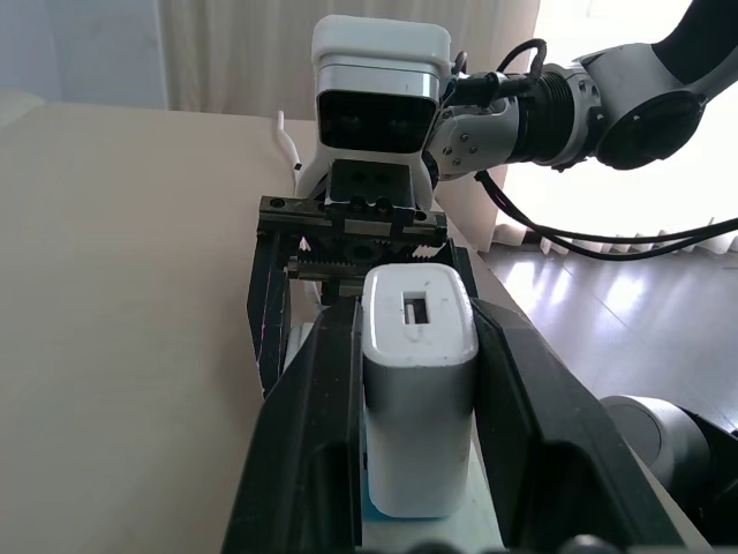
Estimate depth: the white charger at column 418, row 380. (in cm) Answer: 8.3
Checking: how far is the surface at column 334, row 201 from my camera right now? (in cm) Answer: 17.5
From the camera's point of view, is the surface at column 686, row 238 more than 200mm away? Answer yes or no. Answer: Yes.
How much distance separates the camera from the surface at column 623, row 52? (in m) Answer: 0.284
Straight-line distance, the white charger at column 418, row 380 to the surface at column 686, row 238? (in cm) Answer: 27.7
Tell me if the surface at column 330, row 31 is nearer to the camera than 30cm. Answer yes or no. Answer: Yes.
